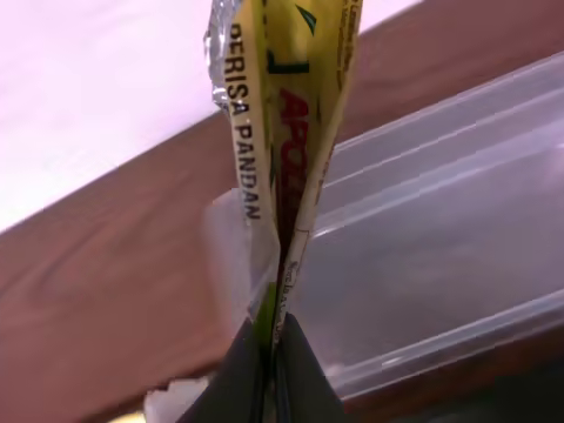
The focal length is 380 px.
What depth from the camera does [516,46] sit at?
38.7 centimetres

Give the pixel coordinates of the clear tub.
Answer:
[457,235]

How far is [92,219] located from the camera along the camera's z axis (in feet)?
1.351

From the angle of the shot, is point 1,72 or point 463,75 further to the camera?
point 463,75

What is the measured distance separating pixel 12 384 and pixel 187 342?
17.9cm

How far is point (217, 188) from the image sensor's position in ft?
1.286

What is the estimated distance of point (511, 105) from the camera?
0.272 metres

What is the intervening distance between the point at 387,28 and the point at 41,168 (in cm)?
41.3

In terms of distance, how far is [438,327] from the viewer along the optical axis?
0.282 meters

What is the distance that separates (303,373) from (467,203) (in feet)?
0.961

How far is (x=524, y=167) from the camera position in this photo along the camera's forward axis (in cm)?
31.9

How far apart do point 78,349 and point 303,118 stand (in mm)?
360

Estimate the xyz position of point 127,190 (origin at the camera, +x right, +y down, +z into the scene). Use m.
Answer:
(-0.173, -0.023, 0.418)

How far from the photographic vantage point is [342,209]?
0.318m

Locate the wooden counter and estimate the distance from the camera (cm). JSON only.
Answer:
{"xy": [69, 293], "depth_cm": 37.5}

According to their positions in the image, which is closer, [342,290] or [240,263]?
[342,290]

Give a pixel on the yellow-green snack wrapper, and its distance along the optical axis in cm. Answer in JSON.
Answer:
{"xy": [281, 140], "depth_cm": 8.3}

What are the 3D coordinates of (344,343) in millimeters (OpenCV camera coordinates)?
(47, 100, 290)

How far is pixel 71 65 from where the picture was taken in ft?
1.077

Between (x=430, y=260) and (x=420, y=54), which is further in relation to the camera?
(x=420, y=54)
